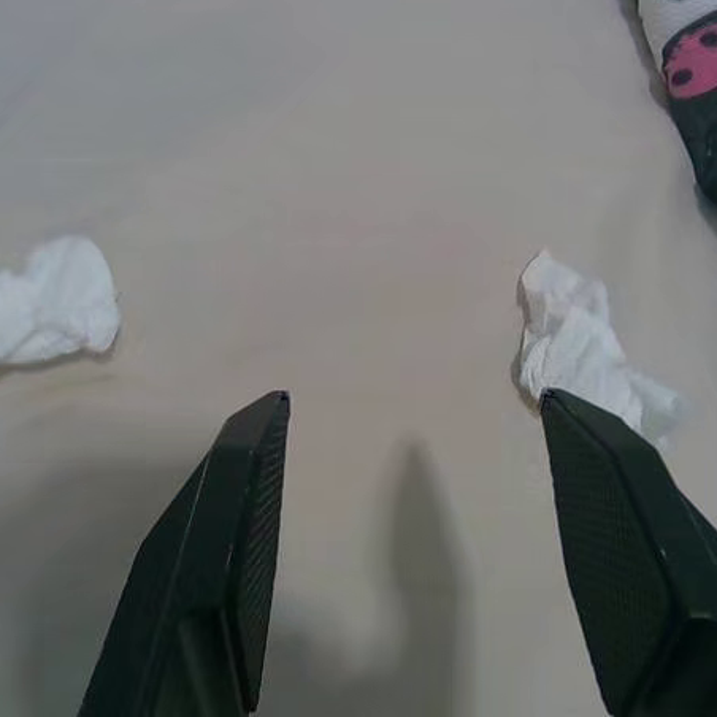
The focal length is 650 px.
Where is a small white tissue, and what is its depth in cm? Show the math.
Pixel: (573, 352)
Endpoints: (527, 319), (681, 405)
Span in pixels = sqrt((681 - 527)^2 + (405 - 319)^2) = 176 px
Real span ≈ 4.9 cm
Distance from the camera = focal length * real span / span in pixels = 650 * 4.9 / 176 = 18.1 cm
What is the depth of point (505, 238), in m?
0.217
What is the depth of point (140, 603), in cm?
6.6
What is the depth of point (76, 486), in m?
0.138
